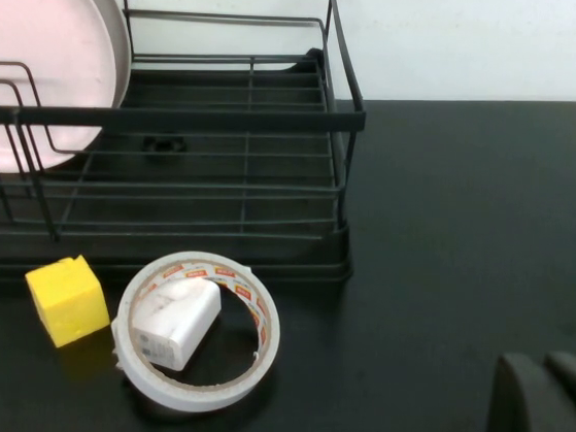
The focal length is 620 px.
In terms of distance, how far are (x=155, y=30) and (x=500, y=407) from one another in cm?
60.8

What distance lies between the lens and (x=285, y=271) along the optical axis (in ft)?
1.47

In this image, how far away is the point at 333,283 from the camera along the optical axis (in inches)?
17.62

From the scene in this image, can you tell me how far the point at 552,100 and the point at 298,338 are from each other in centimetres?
46.2

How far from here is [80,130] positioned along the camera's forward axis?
524 mm

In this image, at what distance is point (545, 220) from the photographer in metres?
0.52

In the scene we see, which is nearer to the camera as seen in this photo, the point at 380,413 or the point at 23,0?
the point at 380,413

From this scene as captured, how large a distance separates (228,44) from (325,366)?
39.4cm

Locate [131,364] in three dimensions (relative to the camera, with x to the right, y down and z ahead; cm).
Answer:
(-8.6, 8.2, 34.4)

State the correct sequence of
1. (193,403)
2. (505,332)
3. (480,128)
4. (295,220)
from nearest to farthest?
(193,403) < (505,332) < (295,220) < (480,128)

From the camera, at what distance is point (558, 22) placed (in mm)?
657

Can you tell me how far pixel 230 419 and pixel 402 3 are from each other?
0.46m

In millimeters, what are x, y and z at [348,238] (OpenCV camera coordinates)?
(45, 17, 460)

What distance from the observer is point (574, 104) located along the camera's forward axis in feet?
2.21

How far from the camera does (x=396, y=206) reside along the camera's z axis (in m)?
0.52

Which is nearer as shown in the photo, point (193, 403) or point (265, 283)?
point (193, 403)

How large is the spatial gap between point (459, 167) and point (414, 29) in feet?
0.57

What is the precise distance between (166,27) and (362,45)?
20.3 cm

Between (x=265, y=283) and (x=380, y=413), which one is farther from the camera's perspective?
(x=265, y=283)

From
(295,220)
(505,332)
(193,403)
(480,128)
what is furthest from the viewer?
(480,128)

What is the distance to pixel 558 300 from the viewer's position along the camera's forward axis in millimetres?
446

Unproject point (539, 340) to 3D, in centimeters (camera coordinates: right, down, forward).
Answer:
(16.7, 8.3, 41.7)

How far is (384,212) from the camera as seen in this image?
513 millimetres
